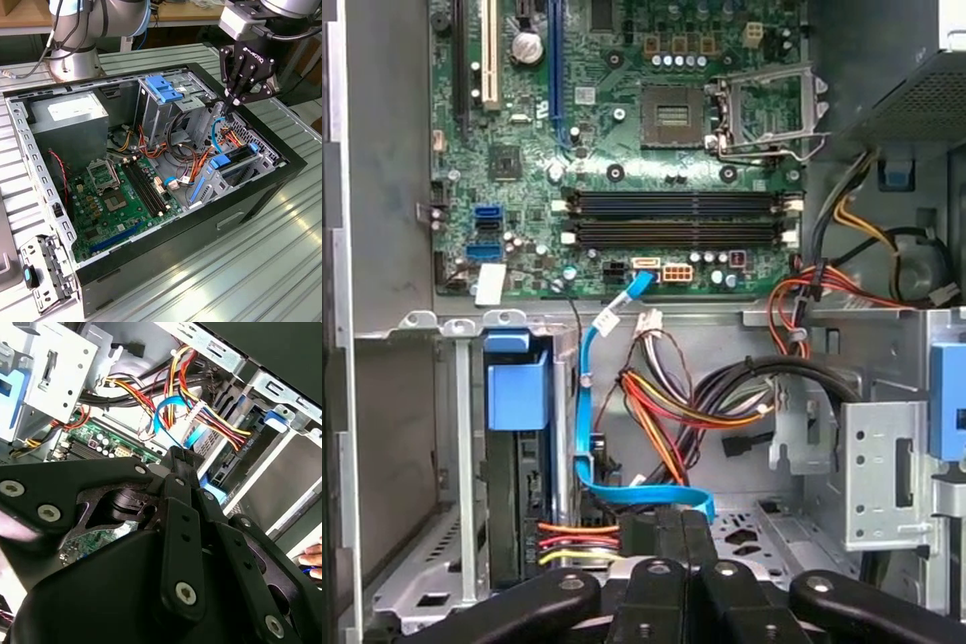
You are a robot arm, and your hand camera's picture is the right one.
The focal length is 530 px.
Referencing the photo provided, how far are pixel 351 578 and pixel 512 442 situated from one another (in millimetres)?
78

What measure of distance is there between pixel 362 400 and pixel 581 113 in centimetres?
22.0

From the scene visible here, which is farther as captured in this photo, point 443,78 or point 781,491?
point 781,491

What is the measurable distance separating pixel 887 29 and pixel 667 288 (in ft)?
0.605

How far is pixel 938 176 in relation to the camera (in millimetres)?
371

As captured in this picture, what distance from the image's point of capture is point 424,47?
0.344 meters

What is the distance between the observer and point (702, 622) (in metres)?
0.108

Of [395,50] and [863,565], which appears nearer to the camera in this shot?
[863,565]

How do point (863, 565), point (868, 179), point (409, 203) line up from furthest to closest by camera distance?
point (868, 179) > point (409, 203) > point (863, 565)

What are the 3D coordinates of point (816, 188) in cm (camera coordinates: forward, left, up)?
(36.6, -11.9, 9.2)

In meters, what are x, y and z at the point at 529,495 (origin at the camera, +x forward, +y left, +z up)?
(0.217, 0.047, -0.072)

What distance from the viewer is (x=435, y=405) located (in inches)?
14.10

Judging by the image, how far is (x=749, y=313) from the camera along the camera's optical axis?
36.1 cm

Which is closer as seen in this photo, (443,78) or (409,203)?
(409,203)

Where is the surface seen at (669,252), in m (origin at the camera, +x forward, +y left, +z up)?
(0.352, -0.016, 0.045)

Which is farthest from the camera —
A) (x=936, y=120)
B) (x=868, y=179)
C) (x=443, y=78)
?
(x=868, y=179)

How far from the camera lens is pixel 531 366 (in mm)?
212

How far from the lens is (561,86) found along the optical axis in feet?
1.119

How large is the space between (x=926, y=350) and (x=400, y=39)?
12.80 inches

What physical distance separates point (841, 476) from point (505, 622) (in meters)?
0.166

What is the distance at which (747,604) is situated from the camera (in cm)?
9.6

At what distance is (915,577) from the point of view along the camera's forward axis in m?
0.222

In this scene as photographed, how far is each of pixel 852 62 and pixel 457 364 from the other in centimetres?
26.3
